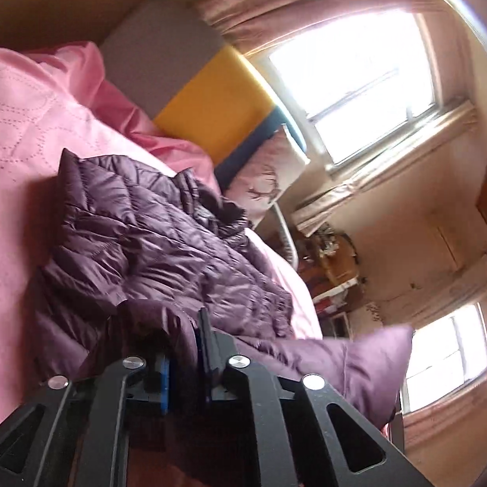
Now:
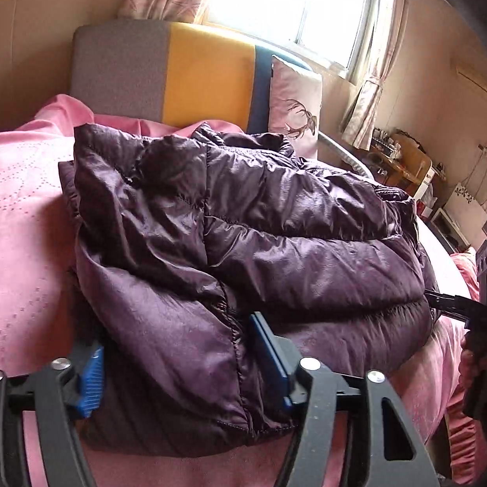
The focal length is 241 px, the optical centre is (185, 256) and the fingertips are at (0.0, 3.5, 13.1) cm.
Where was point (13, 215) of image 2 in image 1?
[1, 175]
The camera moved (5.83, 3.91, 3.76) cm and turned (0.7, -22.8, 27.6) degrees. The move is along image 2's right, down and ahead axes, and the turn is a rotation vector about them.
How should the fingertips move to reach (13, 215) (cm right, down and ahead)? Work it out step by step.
In image 1: (1, 175)
Lens distortion: too large to triangulate
Depth ≈ 19.7 cm
Right of the camera ≈ -17.5 cm
Down from the camera ≈ -4.3 cm
Offset = (right, down, depth) − fingertips = (-17.5, -4.3, 19.7) − (0.0, 3.5, 13.1) = (-17.5, -7.8, 6.6) cm
Would the fingertips close on that exact spot? no
